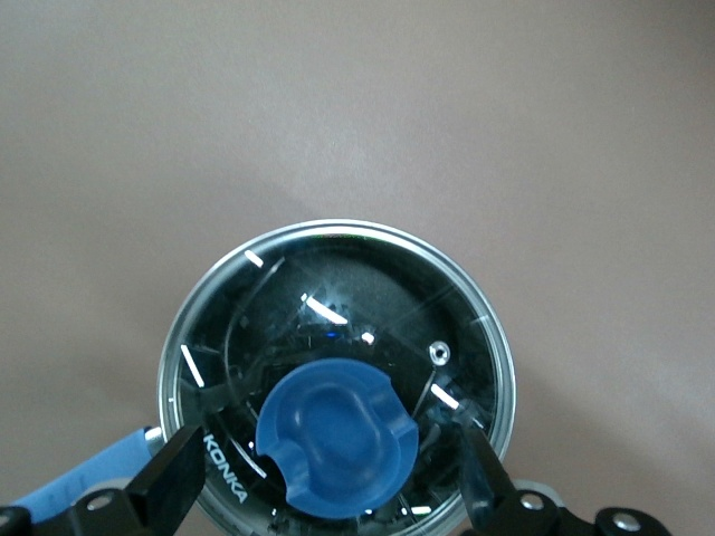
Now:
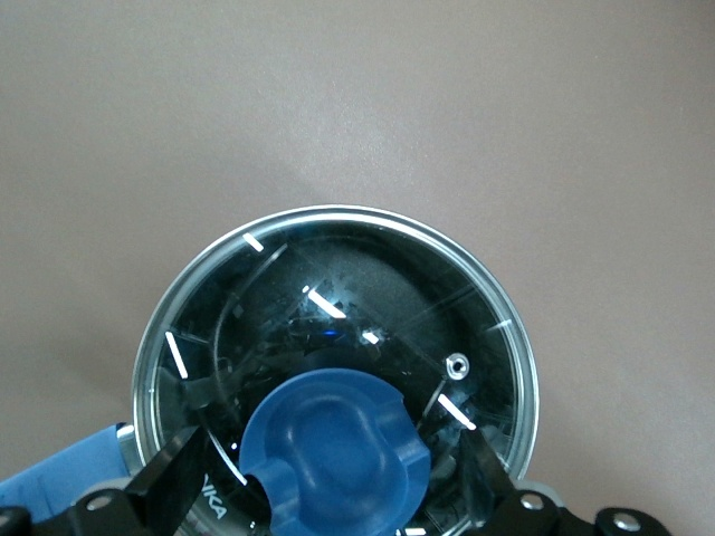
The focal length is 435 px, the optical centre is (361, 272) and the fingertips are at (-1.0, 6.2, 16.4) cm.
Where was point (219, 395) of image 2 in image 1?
[233, 400]
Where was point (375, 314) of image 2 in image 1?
[364, 312]
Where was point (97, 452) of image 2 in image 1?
[129, 453]
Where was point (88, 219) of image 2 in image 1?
[102, 248]
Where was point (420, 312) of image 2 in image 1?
[407, 309]
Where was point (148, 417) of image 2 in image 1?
[172, 421]
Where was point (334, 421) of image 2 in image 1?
[334, 405]
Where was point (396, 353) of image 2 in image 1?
[384, 345]
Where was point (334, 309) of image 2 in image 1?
[329, 312]
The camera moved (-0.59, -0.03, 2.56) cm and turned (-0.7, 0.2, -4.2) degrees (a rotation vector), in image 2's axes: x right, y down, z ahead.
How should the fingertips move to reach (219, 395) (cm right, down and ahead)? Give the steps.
In image 1: (233, 400)
Lens distortion: small, but the parallax is too slight for a reliable depth
Estimated depth ~ 20.8 cm
Right of the camera = (x - centre x) * depth / focal length = (219 - 361) * 20.8 / 435 = -6.8 cm
Down from the camera = (y - centre y) * depth / focal length = (395 - 272) * 20.8 / 435 = 5.9 cm
Offset = (right, down, depth) - fingertips = (-6.8, 5.9, 20.8) - (-1.0, 6.2, 16.4) = (-5.8, -0.3, 4.4) cm
Would the fingertips close on that exact spot? no
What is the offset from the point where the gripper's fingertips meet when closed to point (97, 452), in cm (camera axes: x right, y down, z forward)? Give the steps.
In image 1: (129, 453)
Lens distortion: small
Corrected for the turn = (129, 453) rotated by (0.7, -0.2, 4.2) degrees = (116, 430)
Parallax in y = 430 - 452 = -22 px
Pixels from centre = 430 - 272 = 158 px
Depth = (focal length * move down - pixels from centre * move ahead) / parallax = (435 * (-0.03) - 158 * 2.56) / (-22) = (-13.05 - 404.48) / (-22) = -417.53 / (-22) = 19.0 cm
Right of the camera ~ -11.7 cm
Down from the camera ~ 8.0 cm
Offset = (right, down, depth) - fingertips = (-11.7, 8.0, 19.0) - (-1.0, 6.2, 16.4) = (-10.7, 1.8, 2.6) cm
Would the fingertips close on that exact spot? no
